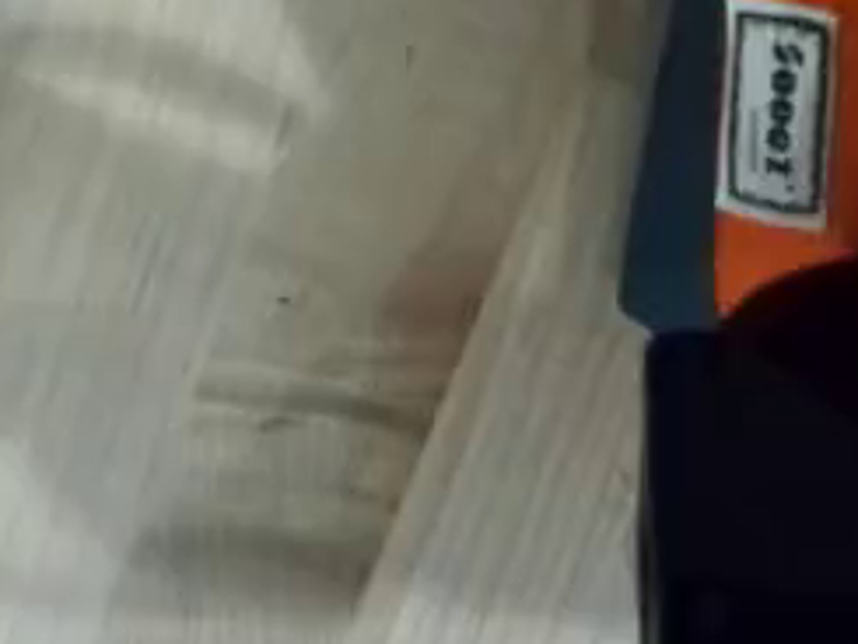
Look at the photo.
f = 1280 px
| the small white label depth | 0.199 metres |
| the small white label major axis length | 0.034 metres |
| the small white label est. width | 0.017 metres |
